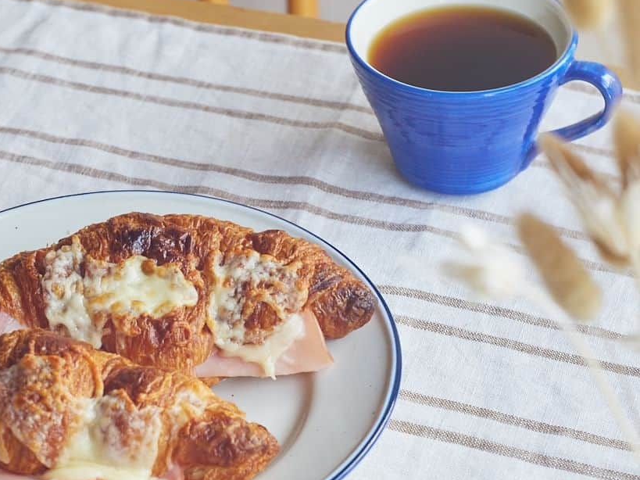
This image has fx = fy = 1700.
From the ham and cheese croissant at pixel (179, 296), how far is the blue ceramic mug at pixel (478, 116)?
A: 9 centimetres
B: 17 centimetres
B

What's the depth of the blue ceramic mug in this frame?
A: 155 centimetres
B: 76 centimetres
B

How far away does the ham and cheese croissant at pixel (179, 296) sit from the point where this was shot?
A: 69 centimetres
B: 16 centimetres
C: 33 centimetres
A

